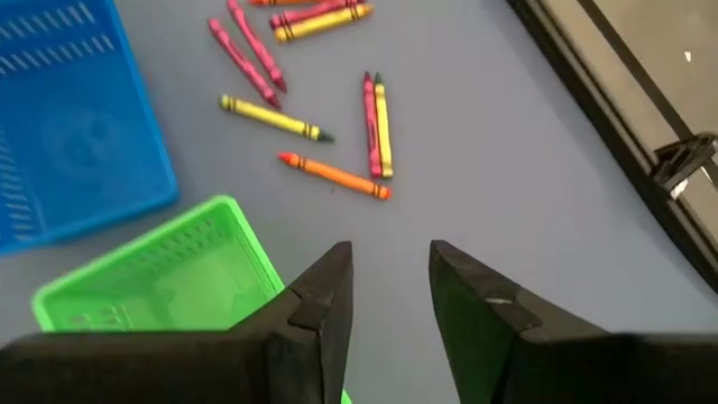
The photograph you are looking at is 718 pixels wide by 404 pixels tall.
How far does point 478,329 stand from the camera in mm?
73

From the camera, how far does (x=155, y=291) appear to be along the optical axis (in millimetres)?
245

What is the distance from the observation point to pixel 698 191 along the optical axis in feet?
1.05

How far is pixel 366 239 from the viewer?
278 mm

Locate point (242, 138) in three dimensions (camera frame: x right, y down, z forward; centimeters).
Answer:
(-8.8, -4.8, 27.9)

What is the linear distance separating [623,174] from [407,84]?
0.21 m

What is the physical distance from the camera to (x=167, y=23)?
0.29 metres

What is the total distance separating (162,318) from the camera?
0.24 metres

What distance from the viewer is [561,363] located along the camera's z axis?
0.05 m

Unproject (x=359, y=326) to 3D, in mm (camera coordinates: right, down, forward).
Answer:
(1, 90, 263)

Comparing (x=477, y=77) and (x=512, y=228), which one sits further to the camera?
(x=477, y=77)

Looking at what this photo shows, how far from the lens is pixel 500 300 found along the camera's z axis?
0.225ft

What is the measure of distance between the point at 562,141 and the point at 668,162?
0.293 ft

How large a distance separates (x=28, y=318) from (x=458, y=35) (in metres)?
0.39

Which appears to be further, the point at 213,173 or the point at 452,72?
the point at 452,72

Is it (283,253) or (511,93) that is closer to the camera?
(283,253)

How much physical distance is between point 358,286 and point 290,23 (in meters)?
0.22

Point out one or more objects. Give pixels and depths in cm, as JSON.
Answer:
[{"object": "green tray", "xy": [158, 282], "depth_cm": 24.7}]
